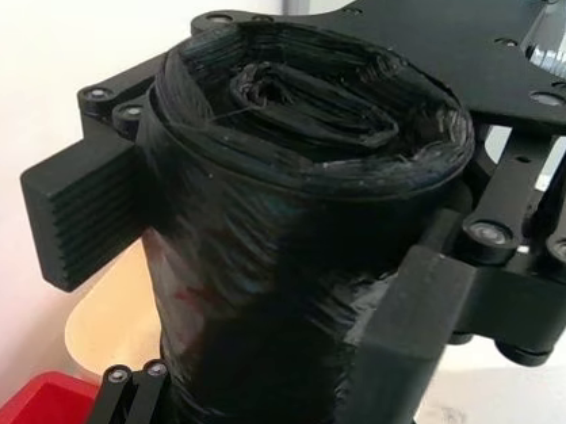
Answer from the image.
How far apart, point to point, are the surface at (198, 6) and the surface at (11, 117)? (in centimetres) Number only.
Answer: 28.5
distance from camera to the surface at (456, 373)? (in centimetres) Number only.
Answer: 43.3
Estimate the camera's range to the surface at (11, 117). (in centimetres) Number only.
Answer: 33.0
